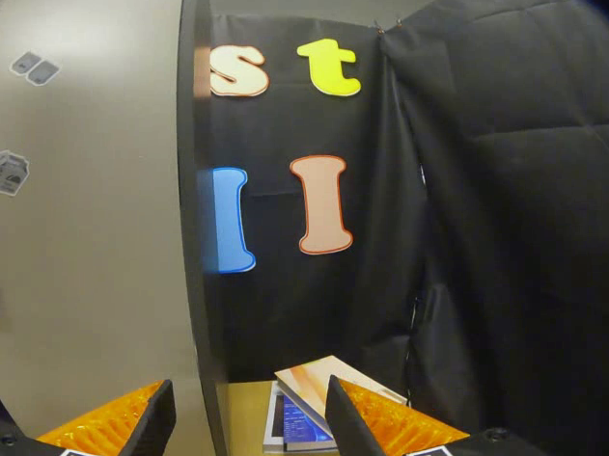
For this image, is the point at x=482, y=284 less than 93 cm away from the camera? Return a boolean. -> true
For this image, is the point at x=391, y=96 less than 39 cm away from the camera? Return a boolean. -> false
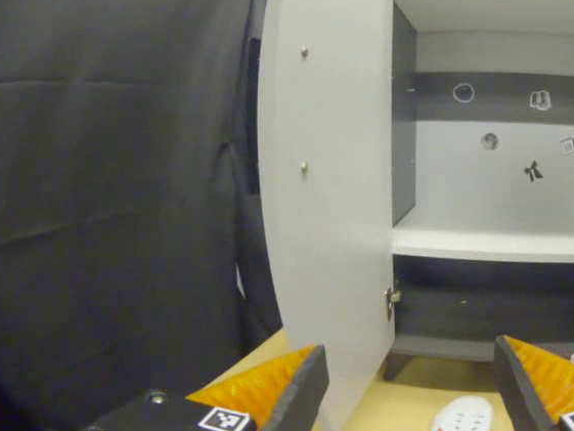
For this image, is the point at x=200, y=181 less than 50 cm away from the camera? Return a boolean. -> false
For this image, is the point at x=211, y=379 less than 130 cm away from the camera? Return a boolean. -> true
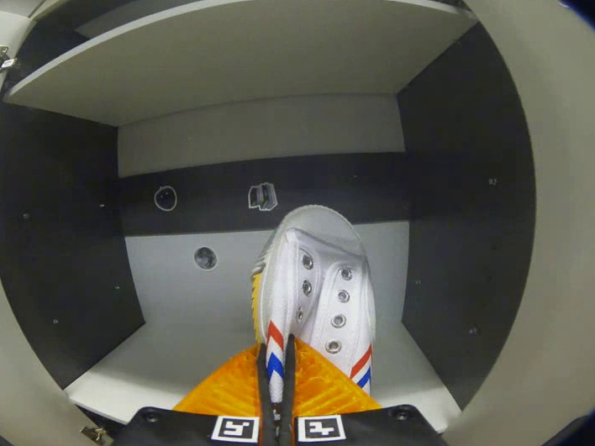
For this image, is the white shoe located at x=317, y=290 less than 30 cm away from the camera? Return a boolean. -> true
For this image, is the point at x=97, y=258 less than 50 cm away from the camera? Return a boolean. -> true
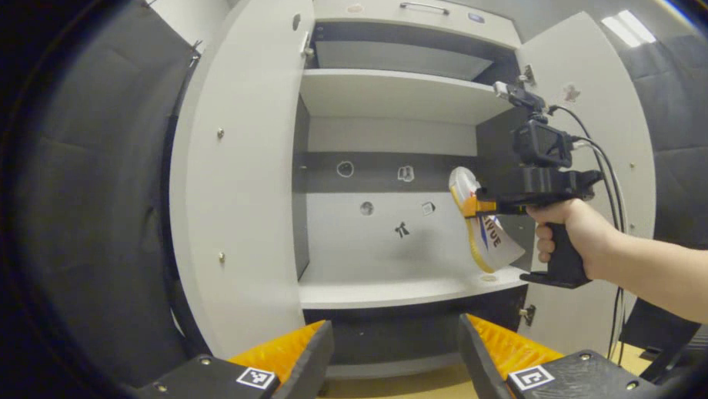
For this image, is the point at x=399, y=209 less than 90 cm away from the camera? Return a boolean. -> true
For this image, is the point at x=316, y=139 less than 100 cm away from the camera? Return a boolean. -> true
